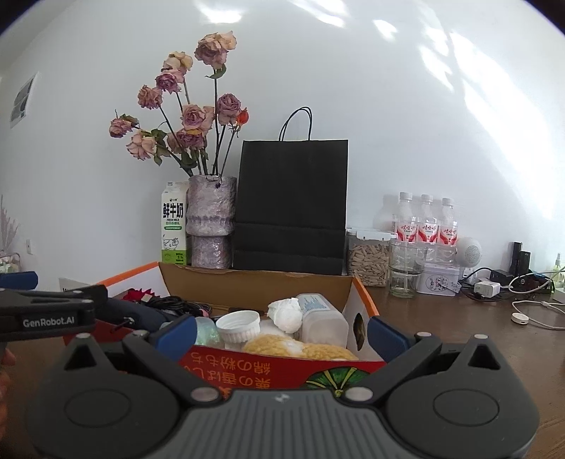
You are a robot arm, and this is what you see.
- Need to know the nearer one: point x=319, y=68 or point x=240, y=442.
- point x=240, y=442
- Need to know the nearer one: point x=73, y=202 or point x=186, y=242.
- point x=186, y=242
- Need to know the nearer one: point x=322, y=136 or point x=247, y=327.
- point x=247, y=327
